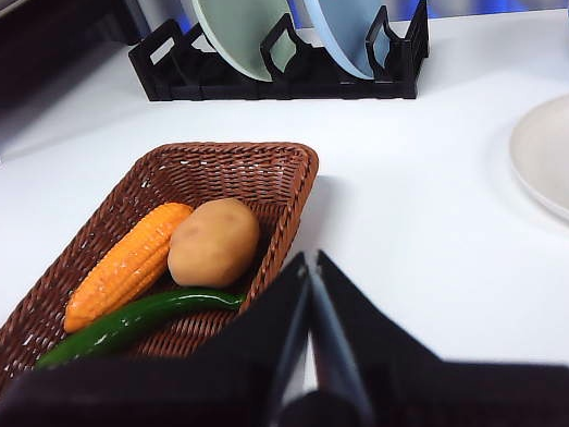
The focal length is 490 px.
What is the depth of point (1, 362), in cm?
35.0
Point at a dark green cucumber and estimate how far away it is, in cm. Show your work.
Position in the image: (134, 324)
Edges: (41, 356), (225, 290)
Span in the image = sqrt((225 - 41)^2 + (356 - 290)^2) = 195 px
Real span ≈ 14.8 cm
Distance = focal length * real span / span in the image = 490 * 14.8 / 195 = 37.2 cm
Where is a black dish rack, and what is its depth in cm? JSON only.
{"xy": [281, 87], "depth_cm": 65.8}
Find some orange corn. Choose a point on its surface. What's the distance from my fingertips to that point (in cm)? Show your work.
Where the fingertips would meet: pixel (315, 287), depth ≈ 12.3 cm
Orange corn: pixel (130, 263), depth ≈ 39.8 cm
Ahead = object depth - fingertip depth = 39.8 - 12.3 = 27.5 cm
Right of the fingertips ≈ -14.7 cm
Down from the fingertips ≈ 4.6 cm
Straight-line distance = sqrt(ahead^2 + right^2 + down^2) = sqrt(27.5^2 + (-14.7)^2 + 4.6^2) = 31.5 cm
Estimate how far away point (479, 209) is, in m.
0.45
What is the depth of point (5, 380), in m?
0.35
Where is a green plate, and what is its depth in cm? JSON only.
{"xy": [239, 8], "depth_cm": 66.8}
